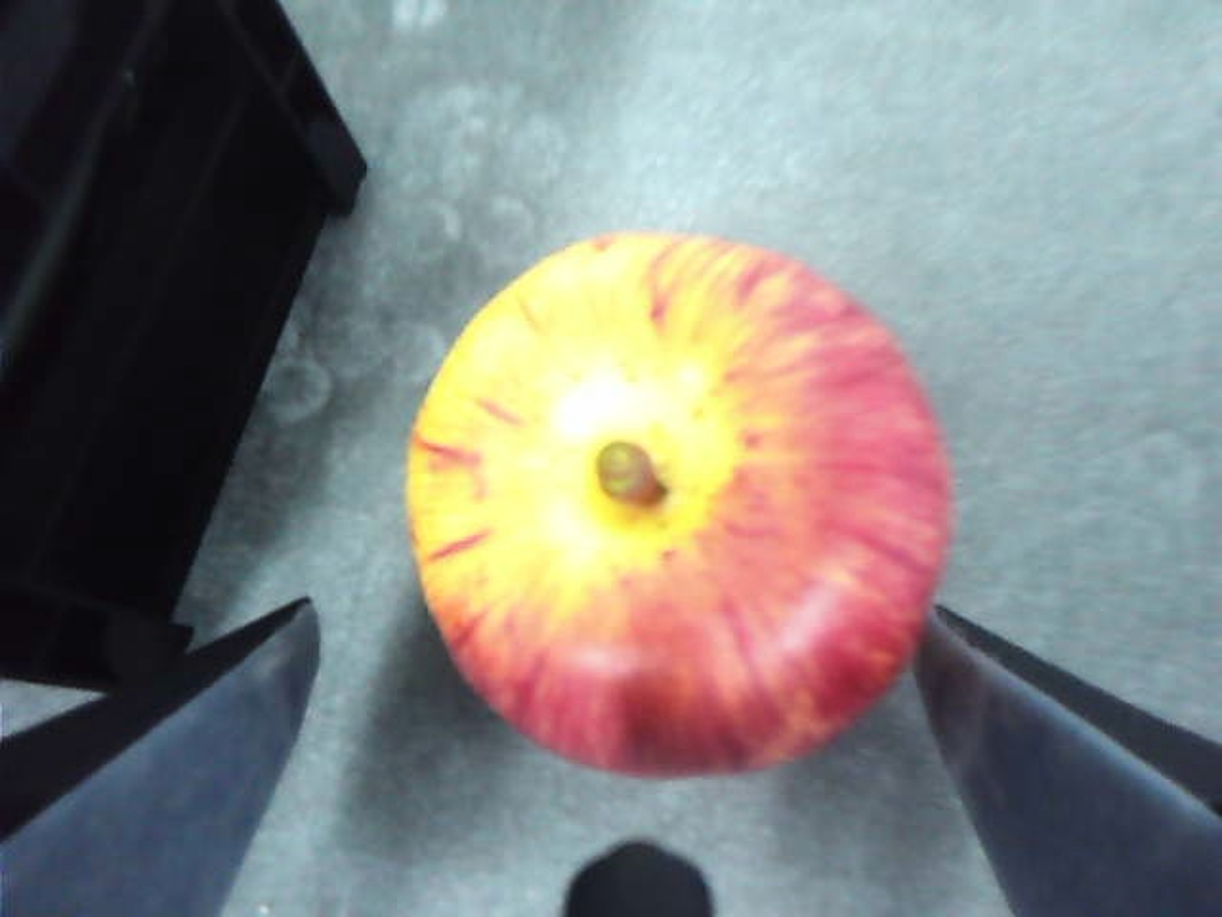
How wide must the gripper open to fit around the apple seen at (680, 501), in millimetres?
Approximately 65 mm.
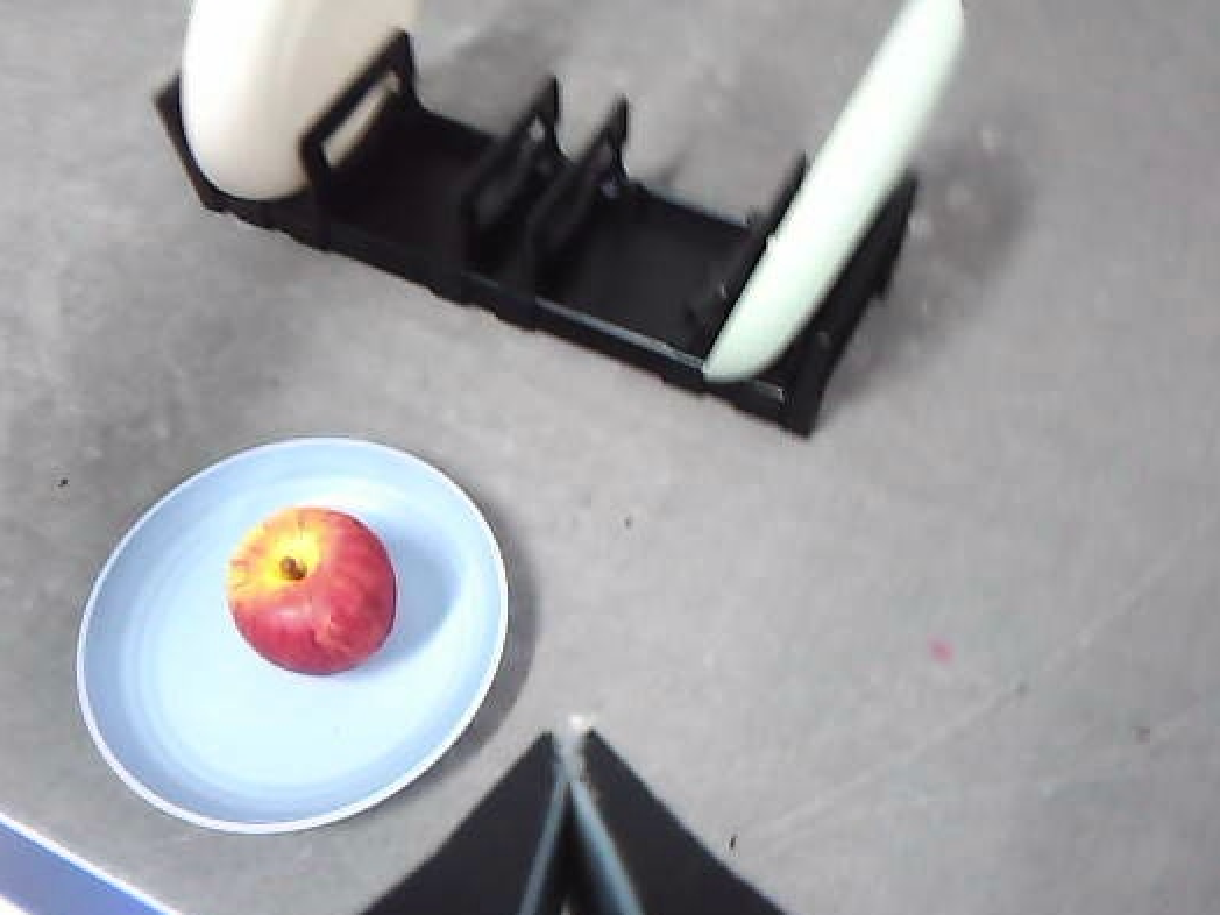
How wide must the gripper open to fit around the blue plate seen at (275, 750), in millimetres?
Approximately 200 mm.
